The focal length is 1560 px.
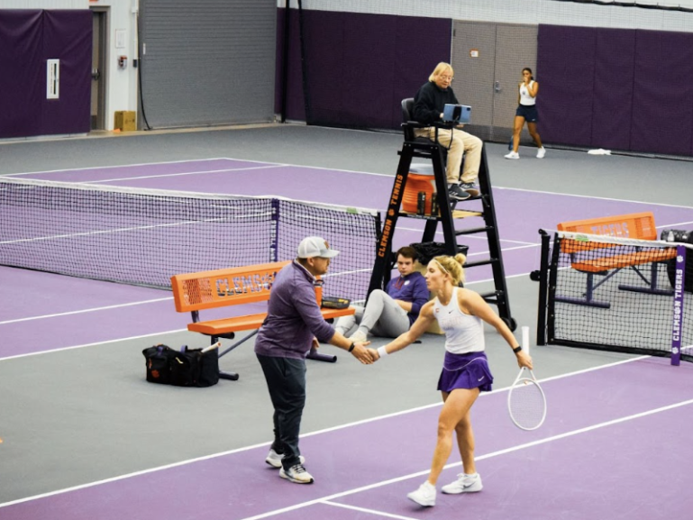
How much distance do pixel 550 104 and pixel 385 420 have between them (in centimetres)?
2513

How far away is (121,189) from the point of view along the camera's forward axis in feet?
66.2

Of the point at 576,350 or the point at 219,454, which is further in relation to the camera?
the point at 576,350

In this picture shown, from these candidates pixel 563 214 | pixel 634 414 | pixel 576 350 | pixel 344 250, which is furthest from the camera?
pixel 563 214

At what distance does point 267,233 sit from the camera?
22.8m

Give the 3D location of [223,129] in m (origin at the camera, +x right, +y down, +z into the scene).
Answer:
(-3.10, -3.31, 39.65)

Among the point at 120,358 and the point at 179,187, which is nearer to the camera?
the point at 120,358

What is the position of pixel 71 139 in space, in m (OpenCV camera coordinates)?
(-6.22, -2.73, 35.56)

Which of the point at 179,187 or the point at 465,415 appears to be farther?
the point at 179,187

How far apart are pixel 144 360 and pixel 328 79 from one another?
26511 mm

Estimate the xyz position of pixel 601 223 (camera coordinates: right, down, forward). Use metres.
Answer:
(3.14, -0.44, 19.10)

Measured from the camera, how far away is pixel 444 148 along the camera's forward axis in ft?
52.5

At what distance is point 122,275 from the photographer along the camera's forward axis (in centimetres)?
1948

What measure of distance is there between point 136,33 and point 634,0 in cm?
1169

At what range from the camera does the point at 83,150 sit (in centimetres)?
3344

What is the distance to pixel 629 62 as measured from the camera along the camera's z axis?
3567cm

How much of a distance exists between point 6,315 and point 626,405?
695 centimetres

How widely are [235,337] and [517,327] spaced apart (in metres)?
3.08

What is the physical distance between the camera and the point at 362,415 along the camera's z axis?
43.2 ft

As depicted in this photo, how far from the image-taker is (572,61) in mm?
36589

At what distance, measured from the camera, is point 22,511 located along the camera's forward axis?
10.5m

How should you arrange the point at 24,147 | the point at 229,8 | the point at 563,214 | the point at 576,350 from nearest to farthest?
the point at 576,350 → the point at 563,214 → the point at 24,147 → the point at 229,8

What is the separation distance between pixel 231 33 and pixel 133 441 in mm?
28544
